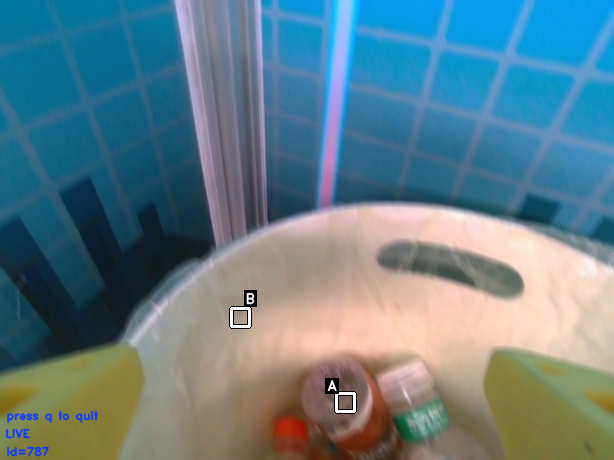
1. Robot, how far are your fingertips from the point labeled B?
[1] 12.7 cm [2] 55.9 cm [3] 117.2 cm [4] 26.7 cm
1
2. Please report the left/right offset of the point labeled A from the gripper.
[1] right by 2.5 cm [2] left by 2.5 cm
1
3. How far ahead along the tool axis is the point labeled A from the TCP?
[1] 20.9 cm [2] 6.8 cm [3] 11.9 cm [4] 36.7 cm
3
